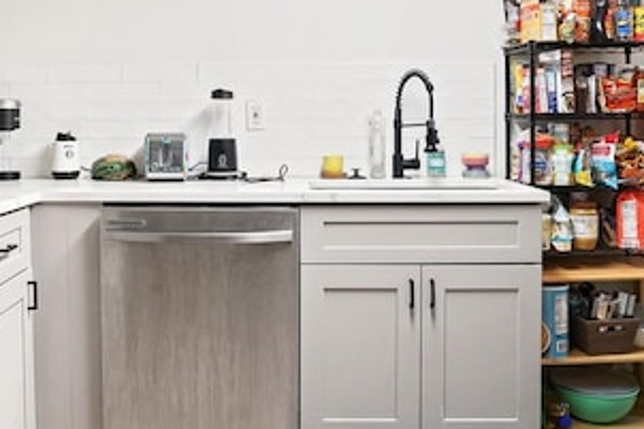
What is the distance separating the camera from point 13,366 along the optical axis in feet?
7.95

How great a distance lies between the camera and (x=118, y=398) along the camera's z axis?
262cm

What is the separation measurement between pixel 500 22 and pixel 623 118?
0.64m

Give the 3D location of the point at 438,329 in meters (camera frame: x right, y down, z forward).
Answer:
(0.38, 0.37, 2.64)

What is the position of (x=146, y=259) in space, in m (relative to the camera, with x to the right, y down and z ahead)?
(-0.58, 0.14, 2.56)

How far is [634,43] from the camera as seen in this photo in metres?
2.94

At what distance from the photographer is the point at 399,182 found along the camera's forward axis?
2.99 meters

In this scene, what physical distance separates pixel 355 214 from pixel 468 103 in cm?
94

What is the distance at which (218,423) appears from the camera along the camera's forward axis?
2.62 m

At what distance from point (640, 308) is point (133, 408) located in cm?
203

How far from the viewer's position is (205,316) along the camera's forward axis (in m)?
2.57

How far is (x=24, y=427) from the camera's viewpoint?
2.53m

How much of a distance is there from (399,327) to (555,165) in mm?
938

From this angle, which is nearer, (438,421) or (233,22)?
(438,421)

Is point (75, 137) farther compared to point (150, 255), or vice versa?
point (75, 137)

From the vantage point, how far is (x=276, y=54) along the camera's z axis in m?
3.19

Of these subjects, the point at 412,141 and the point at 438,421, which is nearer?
the point at 438,421

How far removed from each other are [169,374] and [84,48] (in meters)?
1.43

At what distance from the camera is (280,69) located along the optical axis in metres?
3.20

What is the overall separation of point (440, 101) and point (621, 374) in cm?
128

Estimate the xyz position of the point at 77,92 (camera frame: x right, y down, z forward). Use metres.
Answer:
(-1.03, -0.51, 3.17)
